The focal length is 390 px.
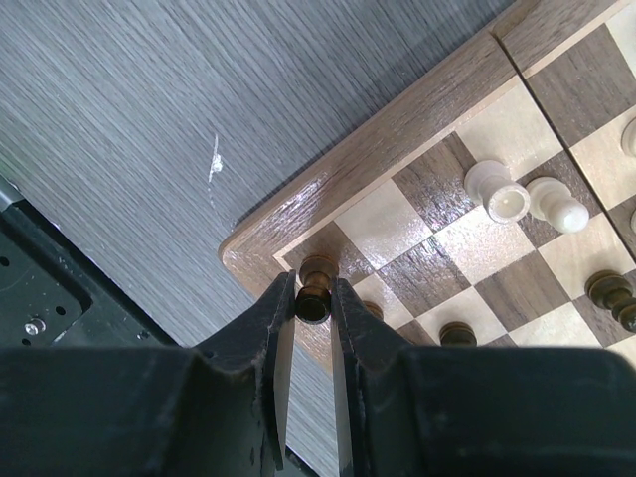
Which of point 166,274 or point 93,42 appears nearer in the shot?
point 93,42

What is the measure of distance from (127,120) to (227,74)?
56 mm

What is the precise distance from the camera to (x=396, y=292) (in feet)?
0.576

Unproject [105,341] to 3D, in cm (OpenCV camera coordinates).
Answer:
(-13.4, 6.5, 24.2)

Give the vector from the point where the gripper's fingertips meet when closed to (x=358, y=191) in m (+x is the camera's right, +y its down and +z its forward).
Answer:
(0.019, -0.037, 0.010)

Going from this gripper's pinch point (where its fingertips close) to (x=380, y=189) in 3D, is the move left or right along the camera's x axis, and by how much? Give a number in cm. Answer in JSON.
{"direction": "right", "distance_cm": 2.7}

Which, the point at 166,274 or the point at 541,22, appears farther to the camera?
the point at 166,274

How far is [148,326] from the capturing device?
0.235m

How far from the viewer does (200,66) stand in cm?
17.2

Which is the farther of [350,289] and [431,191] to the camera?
[431,191]

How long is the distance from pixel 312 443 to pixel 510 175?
0.209 m

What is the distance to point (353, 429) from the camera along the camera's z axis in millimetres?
63

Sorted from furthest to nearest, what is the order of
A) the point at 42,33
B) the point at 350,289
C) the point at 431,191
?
the point at 42,33 → the point at 431,191 → the point at 350,289

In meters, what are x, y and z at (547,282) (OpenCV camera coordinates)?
(0.097, 0.019, 0.164)

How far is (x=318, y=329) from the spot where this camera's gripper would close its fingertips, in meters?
0.048

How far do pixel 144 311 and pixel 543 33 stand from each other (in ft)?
0.777

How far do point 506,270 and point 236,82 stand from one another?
143 millimetres

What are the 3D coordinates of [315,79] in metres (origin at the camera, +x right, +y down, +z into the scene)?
(-0.002, -0.069, 0.169)

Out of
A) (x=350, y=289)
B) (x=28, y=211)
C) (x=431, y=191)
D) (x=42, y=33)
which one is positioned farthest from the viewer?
(x=28, y=211)

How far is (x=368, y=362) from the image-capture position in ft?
0.225

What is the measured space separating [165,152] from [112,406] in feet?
0.587

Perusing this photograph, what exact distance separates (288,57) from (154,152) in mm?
81

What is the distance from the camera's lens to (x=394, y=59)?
161mm

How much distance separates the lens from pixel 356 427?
6.1cm

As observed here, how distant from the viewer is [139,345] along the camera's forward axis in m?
0.239

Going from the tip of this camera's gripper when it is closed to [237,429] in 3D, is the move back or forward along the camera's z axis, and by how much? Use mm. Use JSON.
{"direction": "back", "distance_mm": 91}

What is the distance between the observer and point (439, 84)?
0.140 meters
